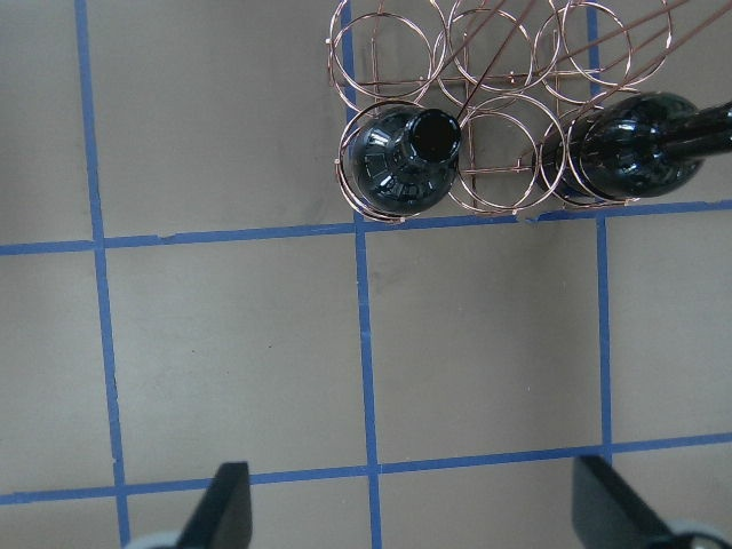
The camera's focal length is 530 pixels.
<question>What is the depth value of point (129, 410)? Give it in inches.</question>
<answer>20.0</answer>
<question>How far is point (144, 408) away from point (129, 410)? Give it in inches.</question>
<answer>0.6</answer>
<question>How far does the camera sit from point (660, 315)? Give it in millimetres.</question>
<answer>535</answer>
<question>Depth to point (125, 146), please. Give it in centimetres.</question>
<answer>49.2</answer>
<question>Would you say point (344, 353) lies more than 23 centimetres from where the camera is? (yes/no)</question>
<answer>Yes.</answer>
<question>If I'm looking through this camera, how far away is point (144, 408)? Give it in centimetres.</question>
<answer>50.9</answer>
